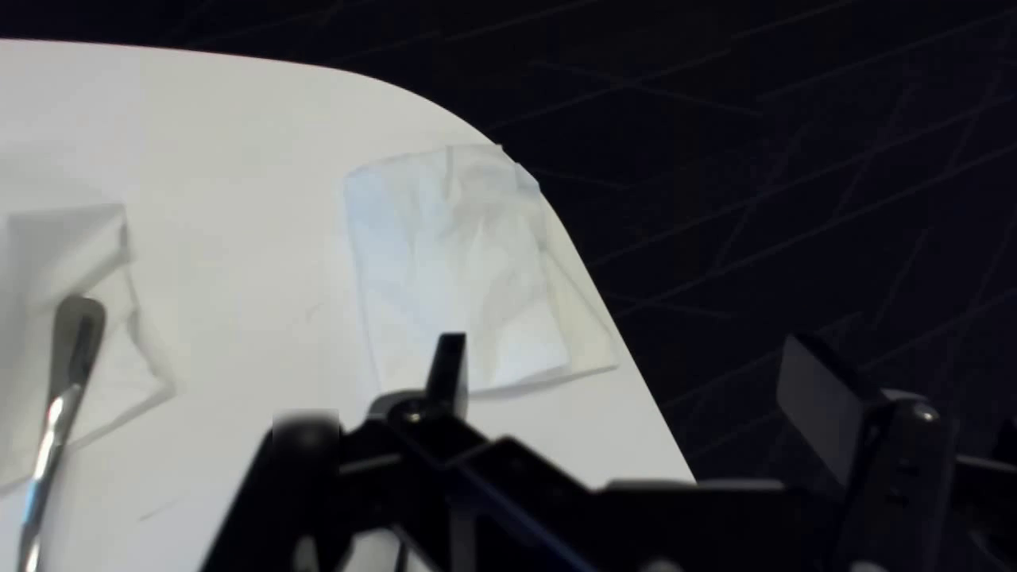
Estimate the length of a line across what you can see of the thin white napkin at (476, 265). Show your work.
Actual size ≈ 12.2 cm
Endpoints: (457, 147), (497, 388)
Size in pixels = √((497 - 457)² + (388 - 147)²) = 244 px
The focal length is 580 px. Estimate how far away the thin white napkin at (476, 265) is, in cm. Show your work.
Distance from the camera = focal length × actual size / size in pixels = 580 × 12.2 / 244 = 29.0 cm
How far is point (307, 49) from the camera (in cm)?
114.4
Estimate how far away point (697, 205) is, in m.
1.268
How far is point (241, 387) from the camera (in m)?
0.257
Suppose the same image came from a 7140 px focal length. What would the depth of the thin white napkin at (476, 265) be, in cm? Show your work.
Distance from the camera = focal length × actual size / size in pixels = 7140 × 12.2 / 244 = 357.0 cm
